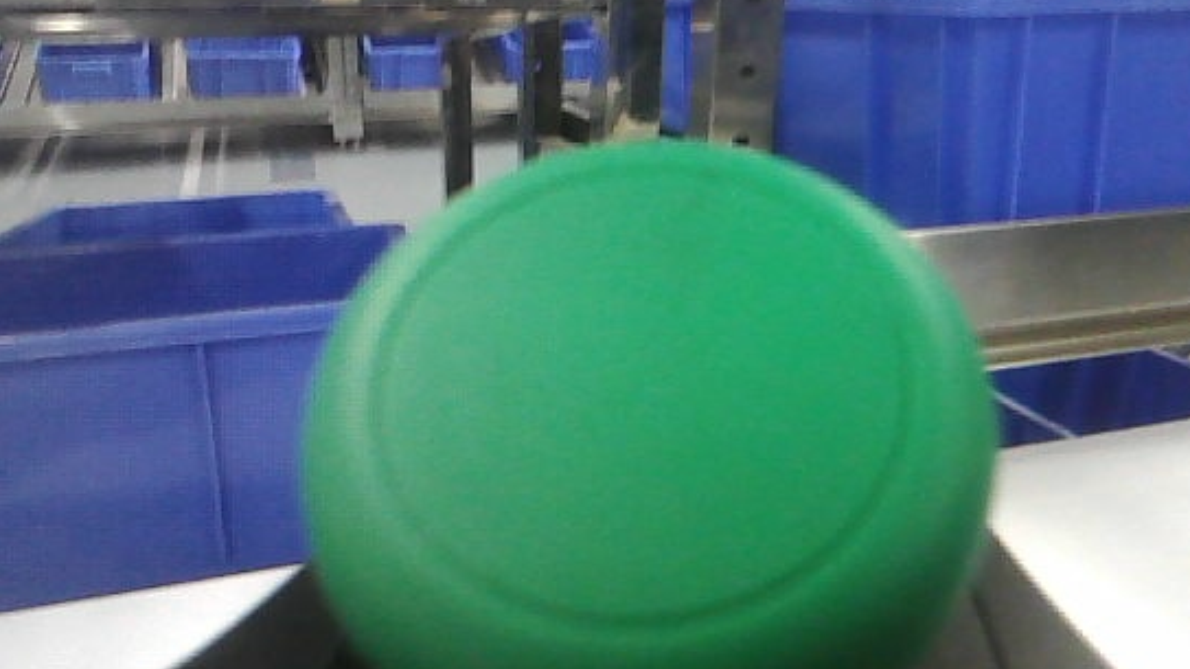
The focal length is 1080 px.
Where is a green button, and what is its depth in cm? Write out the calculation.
Position in the image: (647, 455)
Edge pixels: (303, 459), (993, 459)
Size in the image = 993 - 303 = 690 px
Actual size ~ 4.5 cm
Depth = focal length * actual size / size in the image = 1080 * 4.5 / 690 = 7.0 cm
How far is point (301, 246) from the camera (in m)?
0.984
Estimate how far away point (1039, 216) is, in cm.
72.8
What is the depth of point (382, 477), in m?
0.069
